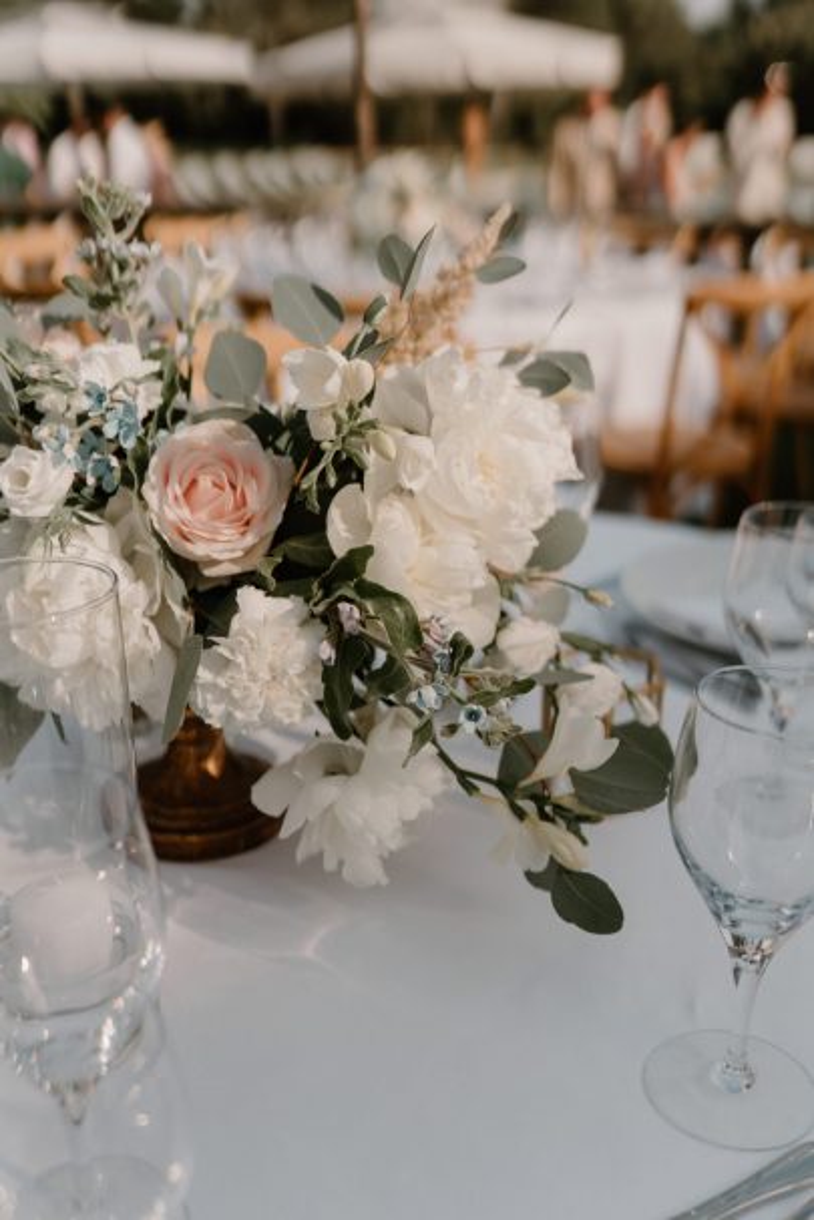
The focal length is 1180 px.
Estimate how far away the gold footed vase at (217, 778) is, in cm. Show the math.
Edges: (189, 712), (189, 862)
Actual span ≈ 11.6 cm
Span in pixels = 862 − 712 = 150 px
Distance = focal length × actual span ÷ span in pixels = 1180 × 11.6 ÷ 150 = 91.3 cm
